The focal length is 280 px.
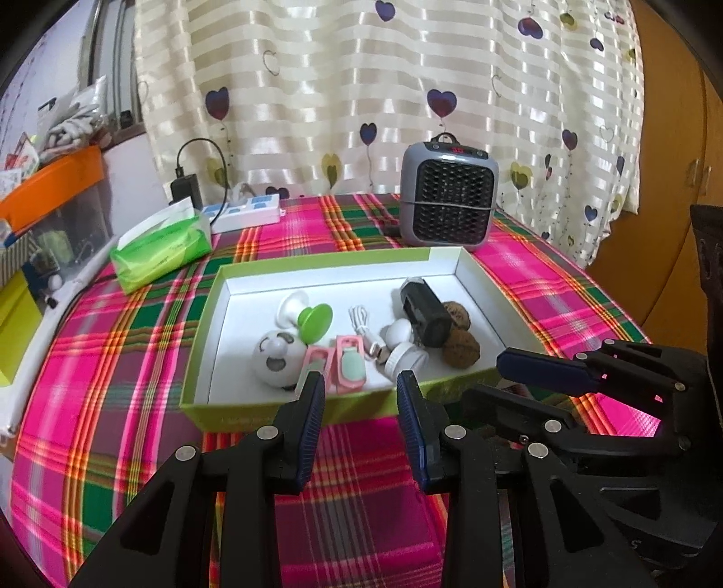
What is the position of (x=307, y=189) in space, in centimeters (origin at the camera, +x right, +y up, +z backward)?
(-10.2, 22.6, -49.6)

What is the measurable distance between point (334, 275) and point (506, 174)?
56.8cm

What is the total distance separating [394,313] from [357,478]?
142mm

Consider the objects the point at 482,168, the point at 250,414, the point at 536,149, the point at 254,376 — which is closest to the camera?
the point at 250,414

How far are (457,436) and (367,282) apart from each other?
0.210 meters

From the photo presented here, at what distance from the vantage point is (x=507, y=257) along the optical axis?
340 mm

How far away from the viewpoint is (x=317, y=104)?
401 millimetres

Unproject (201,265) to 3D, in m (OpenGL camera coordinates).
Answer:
(-0.198, 0.052, -0.301)

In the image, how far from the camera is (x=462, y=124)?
464mm

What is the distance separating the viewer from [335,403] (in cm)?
14.2

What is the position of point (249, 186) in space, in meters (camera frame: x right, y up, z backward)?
(-0.203, 0.219, -0.443)

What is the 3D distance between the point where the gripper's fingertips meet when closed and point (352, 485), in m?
0.065

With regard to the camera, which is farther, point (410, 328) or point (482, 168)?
point (482, 168)

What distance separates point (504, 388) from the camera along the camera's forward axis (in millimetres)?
181

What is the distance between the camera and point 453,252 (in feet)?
0.890

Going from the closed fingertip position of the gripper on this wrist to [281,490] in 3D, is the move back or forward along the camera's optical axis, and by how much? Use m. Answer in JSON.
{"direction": "back", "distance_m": 0.065}

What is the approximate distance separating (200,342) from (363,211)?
0.342m

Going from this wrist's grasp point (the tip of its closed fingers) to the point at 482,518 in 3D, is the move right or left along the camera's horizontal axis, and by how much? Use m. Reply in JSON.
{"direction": "right", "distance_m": 0.027}

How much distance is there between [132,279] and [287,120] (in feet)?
1.176

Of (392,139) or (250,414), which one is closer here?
(250,414)

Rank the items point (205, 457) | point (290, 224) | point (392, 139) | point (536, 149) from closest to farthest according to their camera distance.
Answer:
point (205, 457), point (290, 224), point (392, 139), point (536, 149)

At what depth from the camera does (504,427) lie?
96 millimetres

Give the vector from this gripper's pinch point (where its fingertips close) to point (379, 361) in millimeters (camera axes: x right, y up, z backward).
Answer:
(13, -4, -67)

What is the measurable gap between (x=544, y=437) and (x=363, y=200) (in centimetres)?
47.9

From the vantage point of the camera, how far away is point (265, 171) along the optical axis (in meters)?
0.441

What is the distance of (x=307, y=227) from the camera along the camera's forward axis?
38.3cm

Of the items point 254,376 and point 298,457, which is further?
point 254,376
